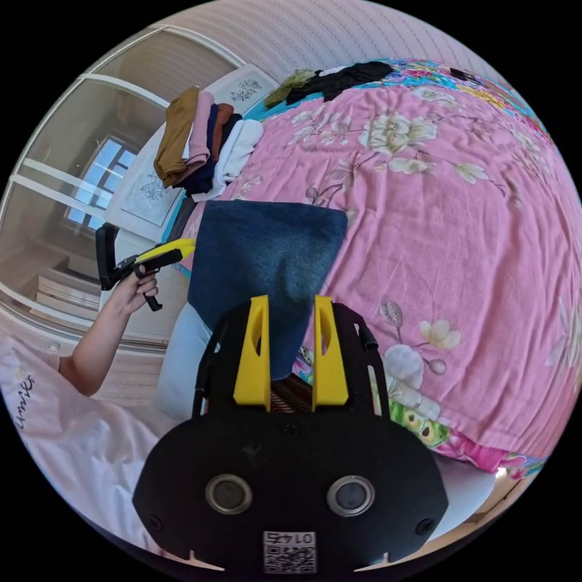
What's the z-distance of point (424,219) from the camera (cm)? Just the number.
15.1
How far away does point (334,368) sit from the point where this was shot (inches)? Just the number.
2.7
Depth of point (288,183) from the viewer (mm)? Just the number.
314
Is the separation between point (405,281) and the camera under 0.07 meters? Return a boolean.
false
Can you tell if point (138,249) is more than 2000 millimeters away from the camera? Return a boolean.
false
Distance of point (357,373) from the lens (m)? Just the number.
0.067
